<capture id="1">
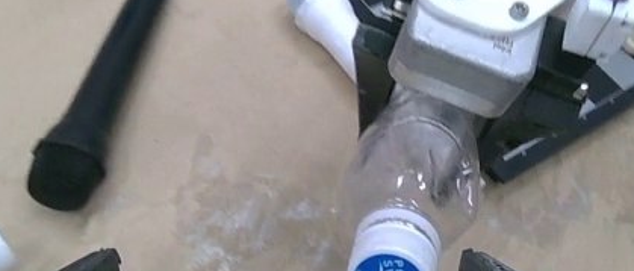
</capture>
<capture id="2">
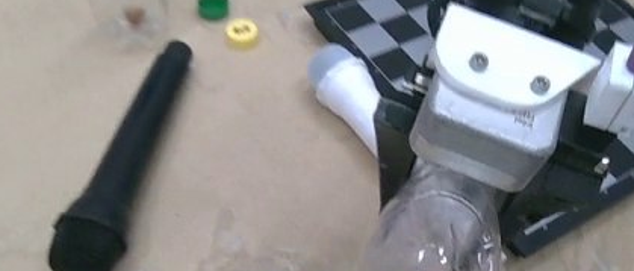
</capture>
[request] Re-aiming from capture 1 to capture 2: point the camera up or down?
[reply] up
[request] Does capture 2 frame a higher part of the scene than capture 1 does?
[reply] yes
